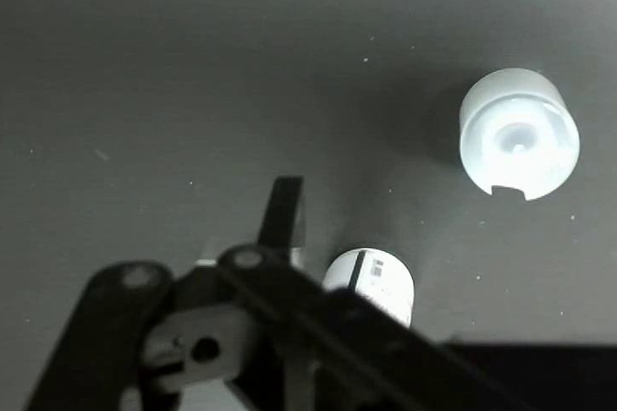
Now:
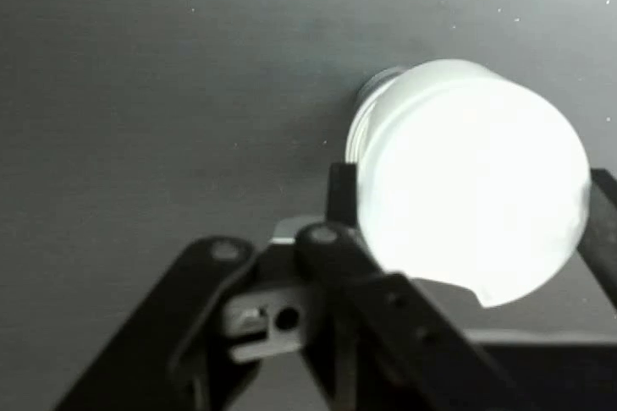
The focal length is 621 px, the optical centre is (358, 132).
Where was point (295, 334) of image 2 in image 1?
on the gripper
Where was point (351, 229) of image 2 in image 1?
on the gripper
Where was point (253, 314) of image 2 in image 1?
on the gripper
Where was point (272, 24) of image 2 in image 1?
[260, 198]
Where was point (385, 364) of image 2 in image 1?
on the gripper
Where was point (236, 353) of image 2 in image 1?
on the gripper
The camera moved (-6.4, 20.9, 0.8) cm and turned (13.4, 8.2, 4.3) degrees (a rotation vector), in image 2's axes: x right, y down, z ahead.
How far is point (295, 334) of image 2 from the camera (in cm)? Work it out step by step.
Match in image 1: it moves with the camera, so can't triangulate
Estimated depth ≈ 11.8 cm
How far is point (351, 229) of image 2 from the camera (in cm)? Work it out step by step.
Match in image 1: it moves with the camera, so can't triangulate
Estimated depth ≈ 12.7 cm
